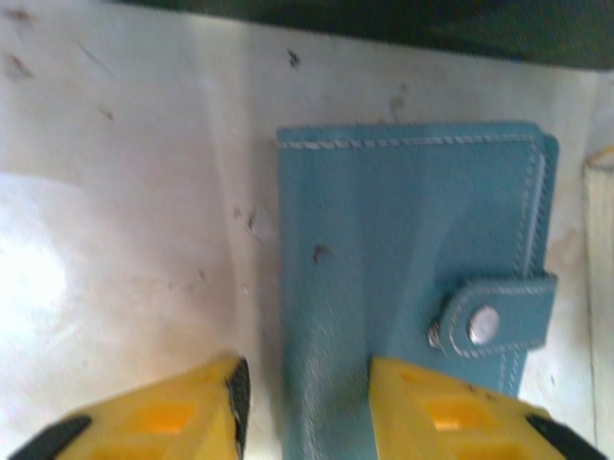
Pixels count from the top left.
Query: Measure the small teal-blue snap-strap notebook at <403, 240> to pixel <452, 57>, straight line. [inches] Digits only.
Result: 1.9
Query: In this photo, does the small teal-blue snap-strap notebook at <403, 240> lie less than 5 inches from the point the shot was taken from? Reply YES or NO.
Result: YES
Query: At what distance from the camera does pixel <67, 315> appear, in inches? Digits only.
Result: 3.1
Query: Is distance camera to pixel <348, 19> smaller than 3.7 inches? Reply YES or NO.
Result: YES
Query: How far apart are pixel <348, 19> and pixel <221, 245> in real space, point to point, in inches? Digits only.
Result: 2.2
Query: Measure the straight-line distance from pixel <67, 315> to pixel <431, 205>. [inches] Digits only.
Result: 3.2
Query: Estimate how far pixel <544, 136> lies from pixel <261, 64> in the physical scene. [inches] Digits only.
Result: 2.6
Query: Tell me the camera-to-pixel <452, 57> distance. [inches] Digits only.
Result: 3.7
